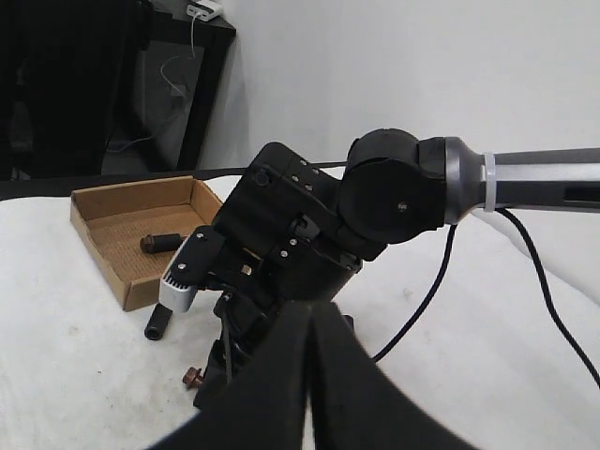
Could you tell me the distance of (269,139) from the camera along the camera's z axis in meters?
1.403

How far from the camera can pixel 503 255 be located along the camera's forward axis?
79.9 cm

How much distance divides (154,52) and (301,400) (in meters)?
1.930

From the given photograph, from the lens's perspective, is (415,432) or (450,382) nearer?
(415,432)

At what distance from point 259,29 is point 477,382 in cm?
115.1

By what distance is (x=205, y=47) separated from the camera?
4.869ft

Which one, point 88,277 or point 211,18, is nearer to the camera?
point 88,277

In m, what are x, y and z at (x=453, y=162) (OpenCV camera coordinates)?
(0.094, -0.026, 0.287)

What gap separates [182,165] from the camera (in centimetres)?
179.9

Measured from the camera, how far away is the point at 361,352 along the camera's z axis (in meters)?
0.090

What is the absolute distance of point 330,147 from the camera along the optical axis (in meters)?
1.186

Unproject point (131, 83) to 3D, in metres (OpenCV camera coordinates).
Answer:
(-0.751, -0.538, 2.071)

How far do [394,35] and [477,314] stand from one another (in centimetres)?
61.0

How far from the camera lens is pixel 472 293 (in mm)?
669

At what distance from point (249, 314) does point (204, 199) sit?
0.299 meters

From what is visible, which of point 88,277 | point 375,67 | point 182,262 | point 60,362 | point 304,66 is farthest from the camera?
point 304,66

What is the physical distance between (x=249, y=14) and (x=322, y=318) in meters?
1.434

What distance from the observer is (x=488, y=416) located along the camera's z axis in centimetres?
48.9

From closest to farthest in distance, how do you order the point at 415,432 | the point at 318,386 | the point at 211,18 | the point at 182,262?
the point at 415,432
the point at 318,386
the point at 182,262
the point at 211,18

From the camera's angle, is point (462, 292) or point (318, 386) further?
point (462, 292)

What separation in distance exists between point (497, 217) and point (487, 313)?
26.5 centimetres

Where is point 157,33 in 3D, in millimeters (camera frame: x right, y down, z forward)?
(-418, -503, 1366)

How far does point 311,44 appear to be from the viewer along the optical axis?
1.189m
